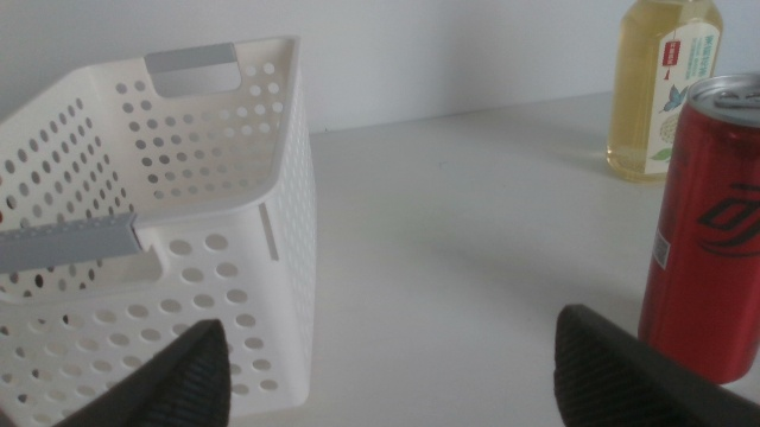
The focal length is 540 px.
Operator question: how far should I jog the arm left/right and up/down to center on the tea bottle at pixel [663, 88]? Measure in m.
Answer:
Right 0.211 m, up 0.014 m.
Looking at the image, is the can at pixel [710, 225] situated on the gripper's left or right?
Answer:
Right.
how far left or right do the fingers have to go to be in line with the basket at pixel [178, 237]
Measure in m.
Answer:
Left 0.089 m.
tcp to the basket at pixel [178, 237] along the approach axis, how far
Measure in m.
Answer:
0.110 m.
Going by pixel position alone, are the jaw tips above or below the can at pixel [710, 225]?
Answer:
Below.
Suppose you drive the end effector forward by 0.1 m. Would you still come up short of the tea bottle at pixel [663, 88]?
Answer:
Yes.
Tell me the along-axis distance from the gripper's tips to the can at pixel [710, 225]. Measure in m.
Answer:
0.115 m.
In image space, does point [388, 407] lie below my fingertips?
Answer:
Yes.
